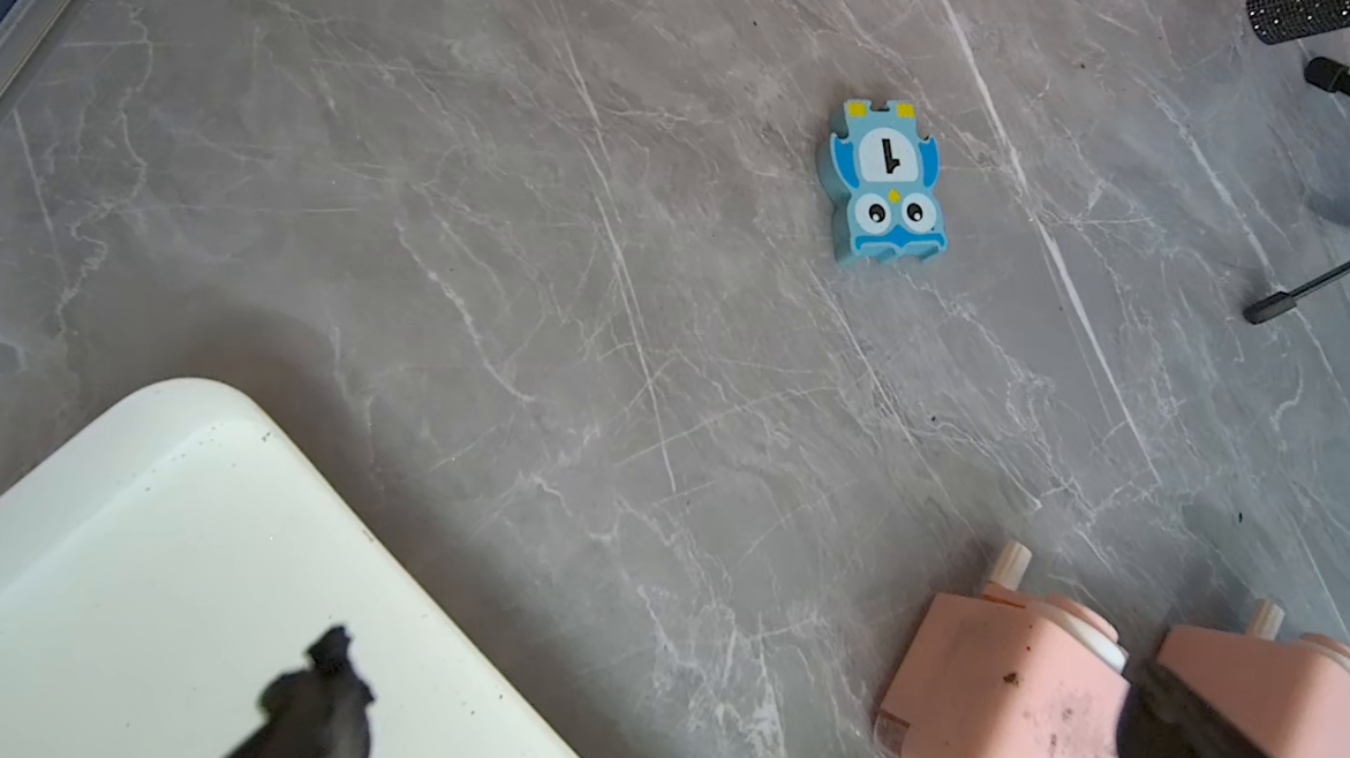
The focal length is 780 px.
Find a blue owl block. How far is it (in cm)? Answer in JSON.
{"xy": [879, 163], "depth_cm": 35.1}
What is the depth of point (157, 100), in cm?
29.2
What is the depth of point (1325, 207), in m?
0.45
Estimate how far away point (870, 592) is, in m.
0.32
